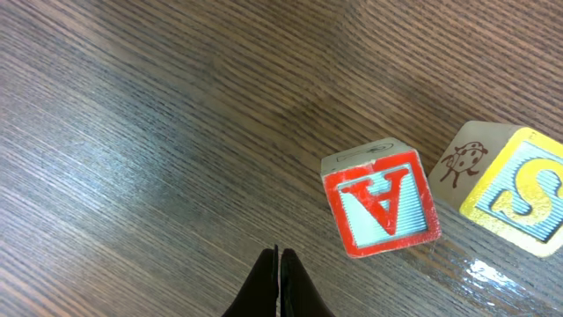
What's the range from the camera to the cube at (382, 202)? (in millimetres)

It's roughly 87 mm from the lens.

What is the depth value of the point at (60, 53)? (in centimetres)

The depth is 12.7 cm.

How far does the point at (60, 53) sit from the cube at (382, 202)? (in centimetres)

roughly 14.9 cm

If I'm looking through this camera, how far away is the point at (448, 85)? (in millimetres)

105 mm from the camera.

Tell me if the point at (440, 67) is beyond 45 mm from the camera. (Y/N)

Y

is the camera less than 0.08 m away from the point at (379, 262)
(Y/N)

N

